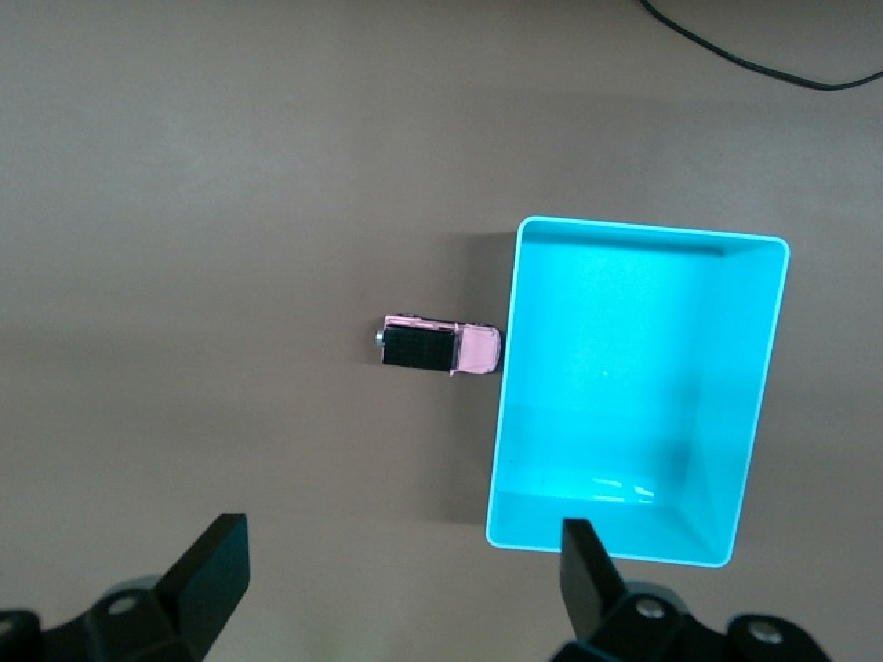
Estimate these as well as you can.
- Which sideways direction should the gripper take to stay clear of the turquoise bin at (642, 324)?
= left
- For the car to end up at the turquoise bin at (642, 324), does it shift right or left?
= right
